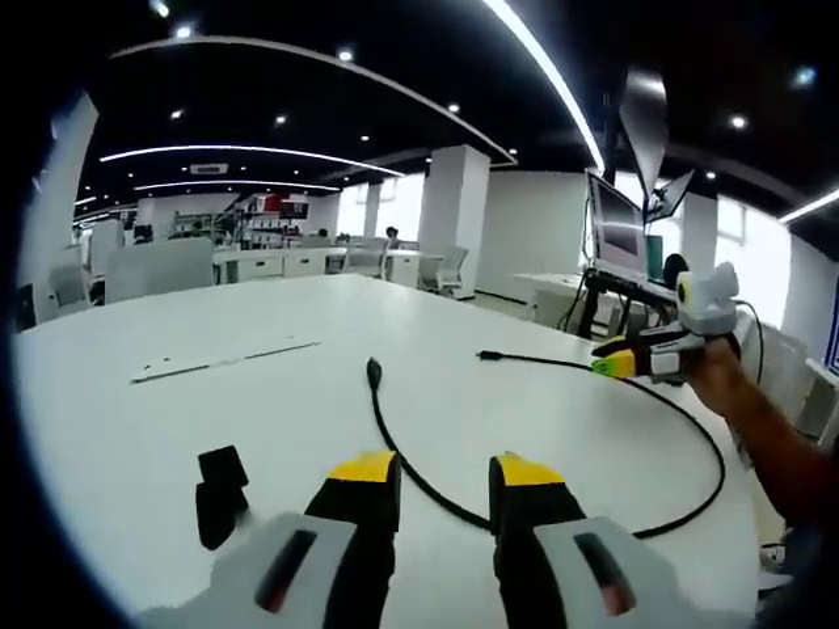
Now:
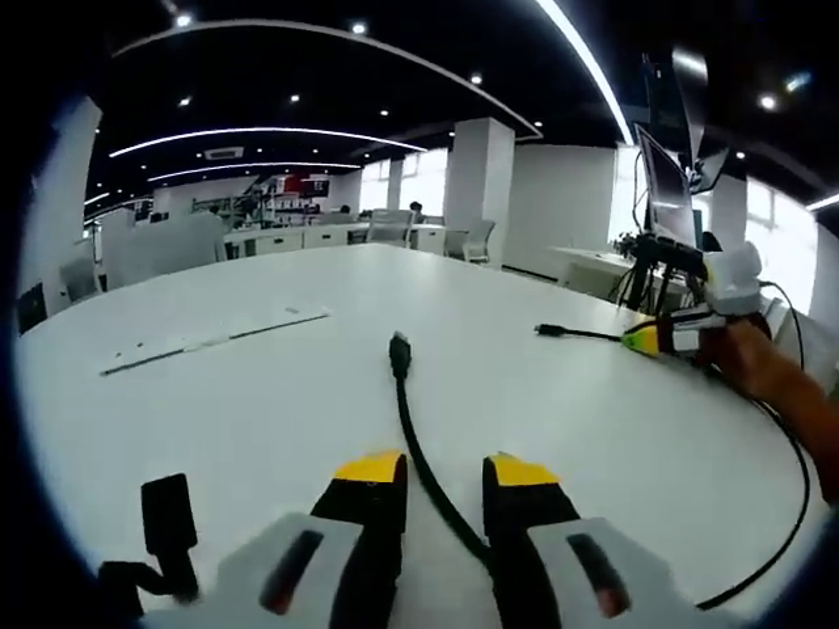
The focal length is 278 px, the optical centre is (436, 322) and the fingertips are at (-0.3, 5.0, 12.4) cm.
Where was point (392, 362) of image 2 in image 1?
[369, 379]
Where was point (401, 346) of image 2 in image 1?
[375, 367]
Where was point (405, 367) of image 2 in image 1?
[377, 382]
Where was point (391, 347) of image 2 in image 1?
[368, 369]
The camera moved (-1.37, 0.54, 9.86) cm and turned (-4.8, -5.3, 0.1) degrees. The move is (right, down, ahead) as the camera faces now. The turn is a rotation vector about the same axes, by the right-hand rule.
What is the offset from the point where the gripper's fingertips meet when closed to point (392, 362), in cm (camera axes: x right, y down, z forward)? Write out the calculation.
Same point in image 1: (369, 379)
Lens distortion: too large to triangulate
Estimated depth: about 20.1 cm
Right of the camera = (x - centre x) * depth / focal length = (392 - 436) * 20.1 / 278 = -3.2 cm
Down from the camera = (y - centre y) * depth / focal length = (362 - 322) * 20.1 / 278 = 2.9 cm
From the fingertips = (right, down, depth) - fingertips = (-3.2, 2.9, 20.1) - (-0.3, 5.0, 12.4) = (-2.9, -2.1, 7.7) cm
Between the fingers? no
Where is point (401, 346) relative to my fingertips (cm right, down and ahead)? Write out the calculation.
Same point in image 1: (375, 367)
Lens distortion: small
Corrected for the turn = (375, 367) rotated by (4.8, 5.3, -0.1) degrees = (402, 343)
Shift in y = 343 - 346 = -3 px, too small to triangulate
Estimated depth: about 21.5 cm
Right of the camera = (x - centre x) * depth / focal length = (401 - 436) * 21.5 / 278 = -2.7 cm
Down from the camera = (y - centre y) * depth / focal length = (346 - 322) * 21.5 / 278 = 1.9 cm
From the fingertips = (right, down, depth) - fingertips = (-2.7, 1.9, 21.5) - (-0.3, 5.0, 12.4) = (-2.4, -3.1, 9.1) cm
Between the fingers? no
